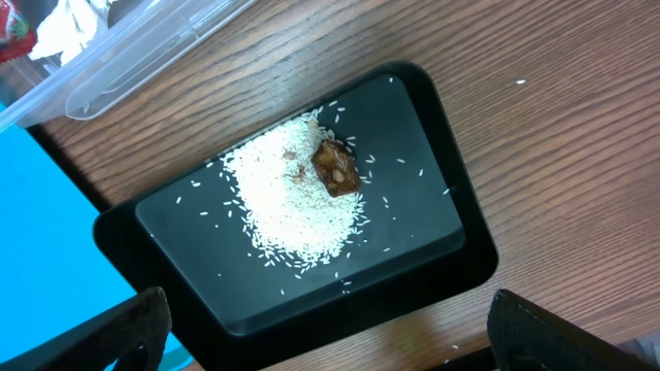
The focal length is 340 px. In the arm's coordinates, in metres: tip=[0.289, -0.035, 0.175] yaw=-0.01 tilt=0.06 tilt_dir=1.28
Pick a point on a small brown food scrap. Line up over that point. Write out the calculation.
Small brown food scrap: pixel (333, 161)
Spot straight below the gripper: (324, 151)
Error right in the image ~ 0.006 m
Error up in the image ~ -0.007 m
Image right, in the arm's axes = (cos(yaw), sin(yaw)) = (cos(-0.01), sin(-0.01)) = (1.000, -0.010)
Image up, in the arm's axes = (-sin(yaw), cos(yaw)) = (0.010, 1.000)
Move = error right * image right + error up * image up = 0.006 * (1.000, -0.010) + (-0.007) * (0.010, 1.000) = (0.006, -0.007) m
Target = tip + move = (0.289, -0.035) + (0.006, -0.007) = (0.295, -0.042) m
Length of the move = sqrt(0.006**2 + (-0.007)**2) = 0.009 m
Lined up already (within 0.02 m)? 0.009 < 0.02, so yes
